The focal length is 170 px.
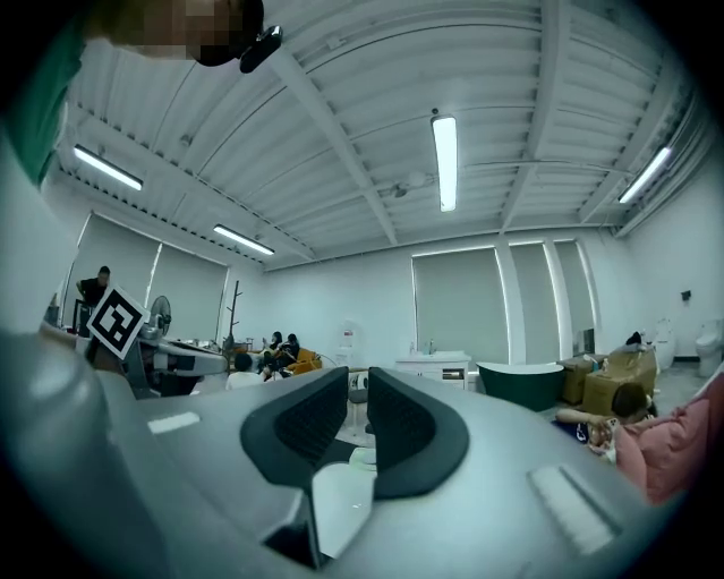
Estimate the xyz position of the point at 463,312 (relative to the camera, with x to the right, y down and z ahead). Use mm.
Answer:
(1669, 378, 2581)

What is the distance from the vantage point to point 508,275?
2342 mm

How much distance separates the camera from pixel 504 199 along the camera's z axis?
6.269 ft

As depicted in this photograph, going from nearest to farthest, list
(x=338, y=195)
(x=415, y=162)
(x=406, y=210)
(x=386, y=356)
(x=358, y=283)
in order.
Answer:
(x=415, y=162)
(x=338, y=195)
(x=406, y=210)
(x=386, y=356)
(x=358, y=283)

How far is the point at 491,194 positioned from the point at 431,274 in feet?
5.203

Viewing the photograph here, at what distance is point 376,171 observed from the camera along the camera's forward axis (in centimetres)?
171.9

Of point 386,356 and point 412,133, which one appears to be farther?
point 386,356

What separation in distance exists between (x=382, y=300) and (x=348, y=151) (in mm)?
2372

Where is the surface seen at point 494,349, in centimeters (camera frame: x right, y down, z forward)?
(209.4, 95.9, 227.2)

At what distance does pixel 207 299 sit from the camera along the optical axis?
317.7 cm

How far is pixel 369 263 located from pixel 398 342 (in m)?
1.591

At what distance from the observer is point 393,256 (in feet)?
10.573

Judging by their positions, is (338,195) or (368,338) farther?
(368,338)

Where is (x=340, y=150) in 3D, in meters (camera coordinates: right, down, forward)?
(-0.185, -1.248, 1.268)

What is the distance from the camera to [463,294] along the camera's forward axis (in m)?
2.640

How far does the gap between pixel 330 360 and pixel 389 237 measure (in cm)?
253.9

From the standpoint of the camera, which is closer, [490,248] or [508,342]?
[508,342]

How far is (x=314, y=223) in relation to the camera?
270.8 centimetres

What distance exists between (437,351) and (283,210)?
10.680 ft

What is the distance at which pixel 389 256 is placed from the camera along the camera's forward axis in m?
3.260

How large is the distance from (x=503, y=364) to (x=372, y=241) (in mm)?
3104

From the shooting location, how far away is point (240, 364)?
1.359 m

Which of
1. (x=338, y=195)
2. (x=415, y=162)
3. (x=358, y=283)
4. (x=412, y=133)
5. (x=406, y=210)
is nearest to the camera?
(x=412, y=133)
